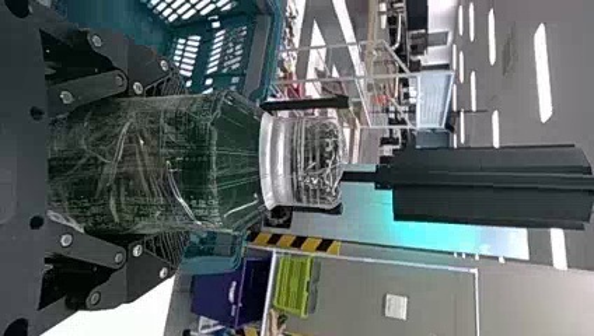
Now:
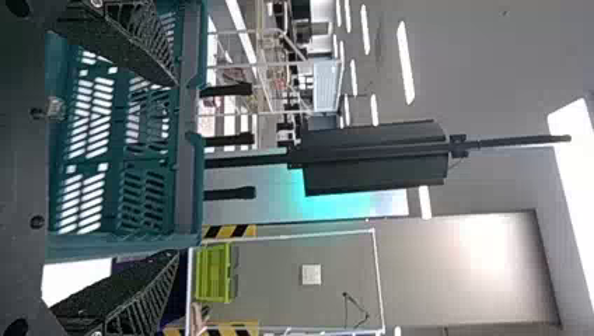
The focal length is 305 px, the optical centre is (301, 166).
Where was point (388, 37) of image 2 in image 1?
[521, 44]
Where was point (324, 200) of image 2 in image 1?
[418, 227]
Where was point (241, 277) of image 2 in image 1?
[320, 294]
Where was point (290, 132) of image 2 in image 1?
[395, 147]
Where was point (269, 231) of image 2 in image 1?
[354, 251]
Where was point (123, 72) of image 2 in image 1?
[196, 85]
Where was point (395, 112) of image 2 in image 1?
[524, 132]
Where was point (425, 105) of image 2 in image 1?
[565, 125]
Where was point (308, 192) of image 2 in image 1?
[397, 216]
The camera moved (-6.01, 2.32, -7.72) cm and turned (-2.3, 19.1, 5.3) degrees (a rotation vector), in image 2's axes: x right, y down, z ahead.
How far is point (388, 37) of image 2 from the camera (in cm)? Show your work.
Match in image 1: (521, 44)
Lens distortion: small
Corrected for the turn = (521, 44) rotated by (2.3, -19.1, -5.3) degrees = (384, 36)
Disparity in x = 384 − 388 = -4 px, too small to triangulate
Estimated depth ≈ 542.7 cm
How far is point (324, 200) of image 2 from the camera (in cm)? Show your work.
Match in image 1: (418, 227)
Lens distortion: small
Corrected for the turn = (418, 227) rotated by (2.3, -19.1, -5.3) degrees = (315, 205)
Disparity in x = 315 − 324 = -9 px, too small to triangulate
Estimated depth ≈ 214.0 cm
